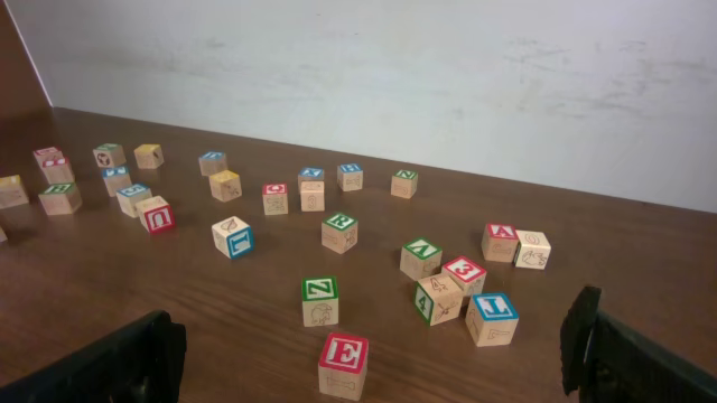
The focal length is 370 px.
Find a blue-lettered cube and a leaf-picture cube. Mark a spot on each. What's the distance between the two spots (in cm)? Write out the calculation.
Blue-lettered cube: at (491, 317), depth ≈ 29.0 cm
Leaf-picture cube: at (319, 290), depth ≈ 31.3 cm
Difference in the image plane ≈ 14.0 cm
Depth difference = 31.3 - 29.0 = 2.3 cm
Distance = sqrt(difference in the image plane^2 + depth difference^2) = sqrt(14.0^2 + 2.3^2) = 14.2 cm
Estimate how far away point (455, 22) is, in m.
0.519
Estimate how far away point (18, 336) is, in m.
0.300
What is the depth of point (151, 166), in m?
0.591
